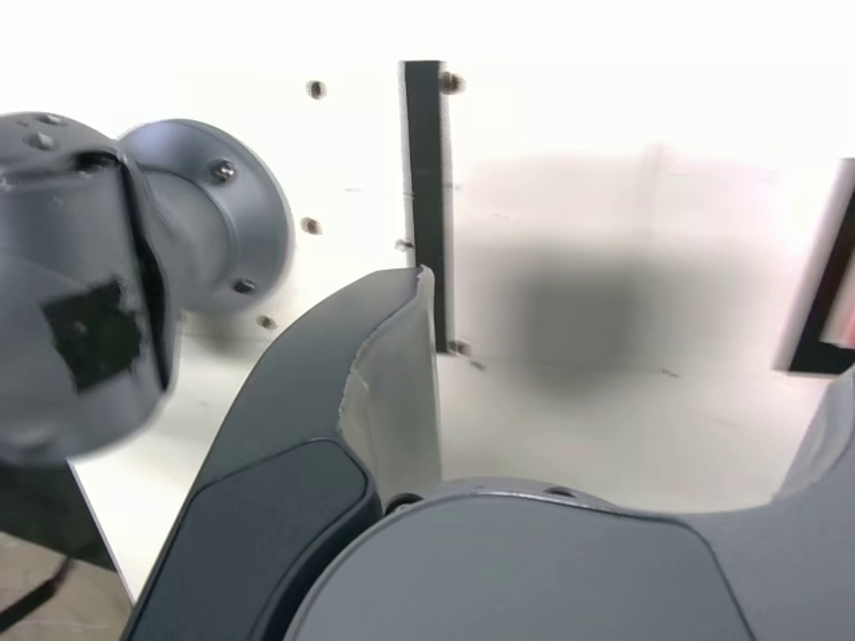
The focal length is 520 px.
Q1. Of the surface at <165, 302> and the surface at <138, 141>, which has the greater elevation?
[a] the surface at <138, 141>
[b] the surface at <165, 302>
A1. [b]

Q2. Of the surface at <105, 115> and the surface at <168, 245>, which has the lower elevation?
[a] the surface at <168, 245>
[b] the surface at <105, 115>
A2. [b]

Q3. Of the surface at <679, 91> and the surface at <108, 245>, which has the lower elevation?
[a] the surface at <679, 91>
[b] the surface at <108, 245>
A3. [a]

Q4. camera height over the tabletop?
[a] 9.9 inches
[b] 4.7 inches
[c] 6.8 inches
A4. [a]

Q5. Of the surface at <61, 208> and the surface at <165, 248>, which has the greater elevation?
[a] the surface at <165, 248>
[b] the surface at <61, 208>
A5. [b]

